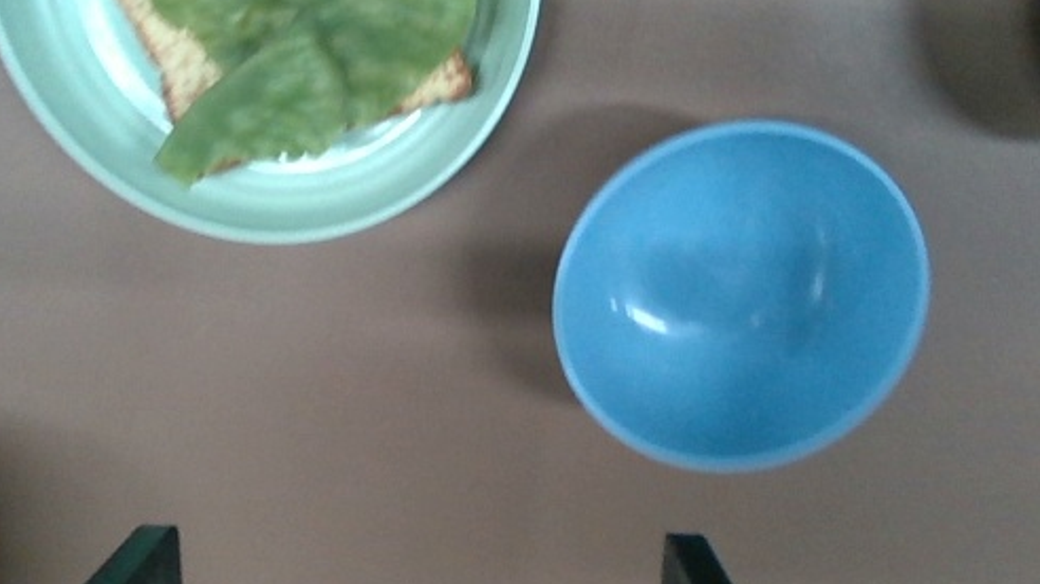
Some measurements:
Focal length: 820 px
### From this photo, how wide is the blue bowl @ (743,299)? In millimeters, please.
135

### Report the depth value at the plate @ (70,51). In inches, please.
12.0

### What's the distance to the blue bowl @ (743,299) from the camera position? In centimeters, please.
34.5

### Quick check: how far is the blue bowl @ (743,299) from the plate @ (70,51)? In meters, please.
0.283

